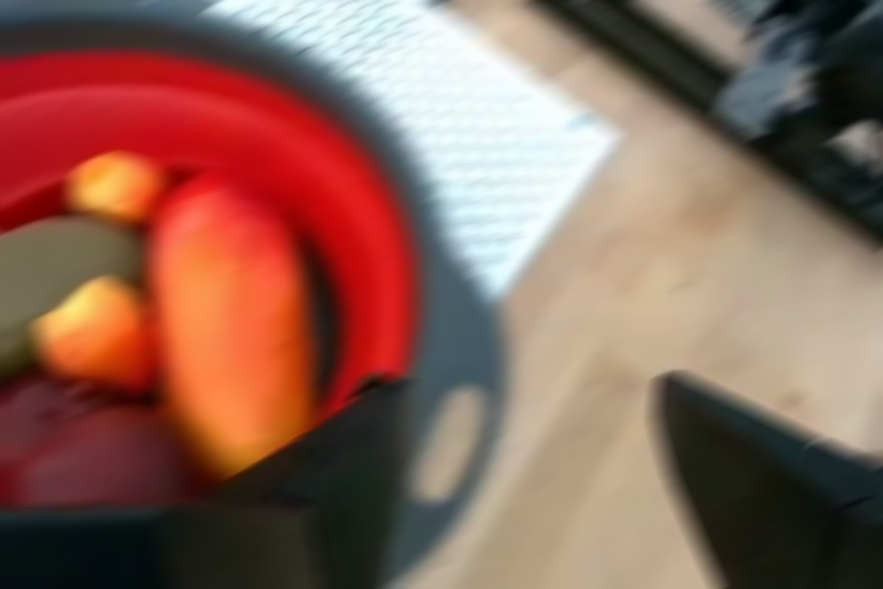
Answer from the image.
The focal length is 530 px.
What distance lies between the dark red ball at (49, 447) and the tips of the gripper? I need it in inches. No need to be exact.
about 5 inches
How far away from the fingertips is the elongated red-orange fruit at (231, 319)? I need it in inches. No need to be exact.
about 4 inches
